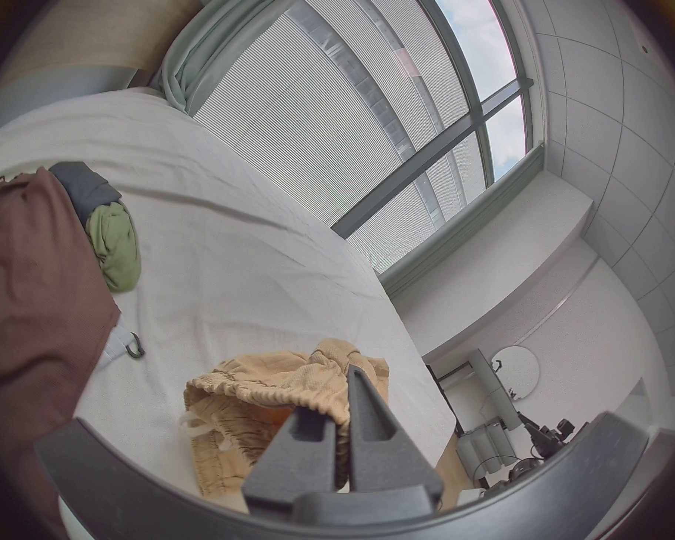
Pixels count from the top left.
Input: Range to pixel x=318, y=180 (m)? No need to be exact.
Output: 1.26 metres
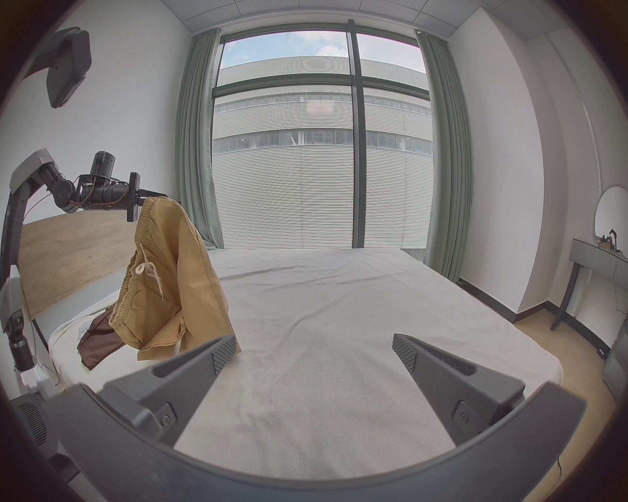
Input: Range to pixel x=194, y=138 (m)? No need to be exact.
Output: 1.14 metres
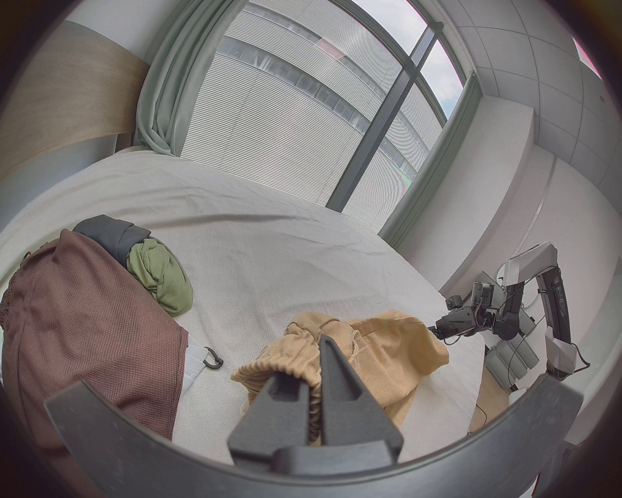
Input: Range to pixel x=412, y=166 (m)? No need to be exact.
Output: 1.54 metres
